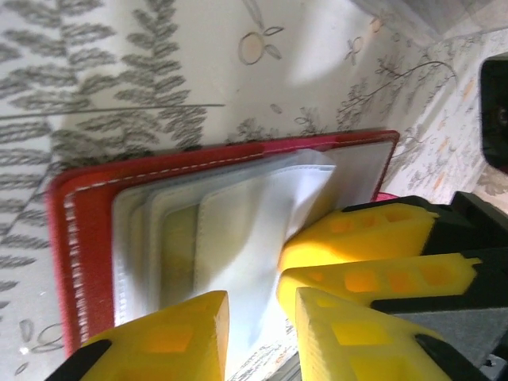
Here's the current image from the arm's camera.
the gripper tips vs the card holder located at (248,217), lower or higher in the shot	lower
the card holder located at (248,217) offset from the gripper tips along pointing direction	0.6 in
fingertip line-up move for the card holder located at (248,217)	left 0.2 in / up 0.8 in
